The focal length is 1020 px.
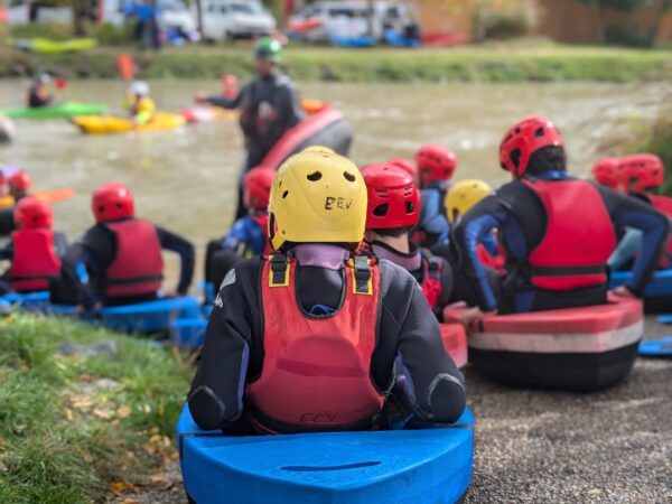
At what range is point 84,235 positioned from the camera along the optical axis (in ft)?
23.3

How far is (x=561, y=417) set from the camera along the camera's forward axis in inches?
186

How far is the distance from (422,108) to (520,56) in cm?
931

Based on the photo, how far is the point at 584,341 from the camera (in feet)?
16.3

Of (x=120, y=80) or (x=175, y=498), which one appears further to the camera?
(x=120, y=80)

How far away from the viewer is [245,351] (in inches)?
123

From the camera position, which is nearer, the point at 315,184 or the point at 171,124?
the point at 315,184

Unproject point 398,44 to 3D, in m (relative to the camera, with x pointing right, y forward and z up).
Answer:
(2.35, 38.44, 7.84)

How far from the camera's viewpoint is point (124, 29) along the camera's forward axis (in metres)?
36.2

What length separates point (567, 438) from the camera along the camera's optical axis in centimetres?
437

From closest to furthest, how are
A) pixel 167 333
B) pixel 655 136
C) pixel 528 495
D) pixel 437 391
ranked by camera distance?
pixel 437 391 → pixel 528 495 → pixel 167 333 → pixel 655 136

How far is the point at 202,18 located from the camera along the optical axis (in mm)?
37906

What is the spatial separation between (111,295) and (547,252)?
3414 mm

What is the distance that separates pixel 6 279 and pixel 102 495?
4.23m

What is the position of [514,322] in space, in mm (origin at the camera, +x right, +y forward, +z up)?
(883, 5031, -346)

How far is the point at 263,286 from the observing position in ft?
10.4

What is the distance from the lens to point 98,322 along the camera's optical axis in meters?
7.10

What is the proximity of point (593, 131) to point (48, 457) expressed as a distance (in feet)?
40.7

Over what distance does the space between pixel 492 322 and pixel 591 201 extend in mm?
776

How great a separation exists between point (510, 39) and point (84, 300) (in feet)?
116

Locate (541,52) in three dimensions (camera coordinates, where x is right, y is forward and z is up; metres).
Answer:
(7.29, 36.09, 7.09)

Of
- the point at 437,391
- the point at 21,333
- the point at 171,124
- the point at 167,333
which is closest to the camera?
the point at 437,391

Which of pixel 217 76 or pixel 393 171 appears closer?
pixel 393 171
